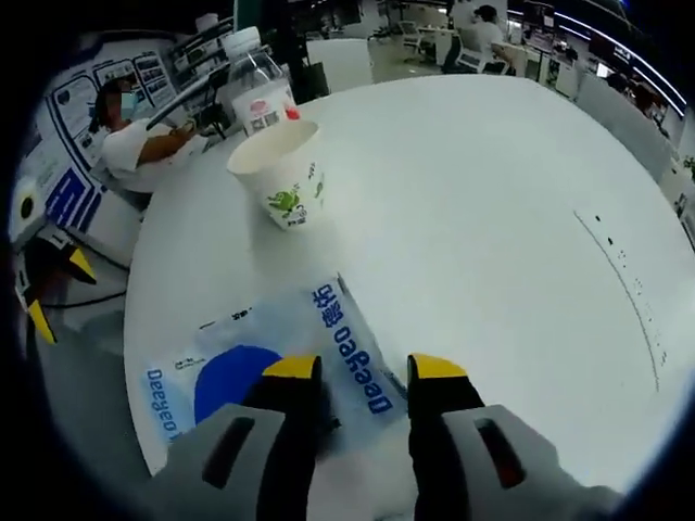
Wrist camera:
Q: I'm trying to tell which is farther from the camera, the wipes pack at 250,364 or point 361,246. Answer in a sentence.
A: Out of the wipes pack at 250,364 and point 361,246, the one further from the camera is point 361,246.
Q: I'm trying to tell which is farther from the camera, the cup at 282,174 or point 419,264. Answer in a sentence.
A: Out of the cup at 282,174 and point 419,264, the one further from the camera is point 419,264.
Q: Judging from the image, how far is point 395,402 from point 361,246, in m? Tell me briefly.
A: The 3D distance between point 395,402 and point 361,246 comes to 0.12 meters.
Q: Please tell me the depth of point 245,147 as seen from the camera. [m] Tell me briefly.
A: The distance from the camera to point 245,147 is 0.16 meters.
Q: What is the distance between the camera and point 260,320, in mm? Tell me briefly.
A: The distance from the camera to point 260,320 is 144 millimeters.
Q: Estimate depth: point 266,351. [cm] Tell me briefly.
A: Point 266,351 sits 14 centimeters from the camera.
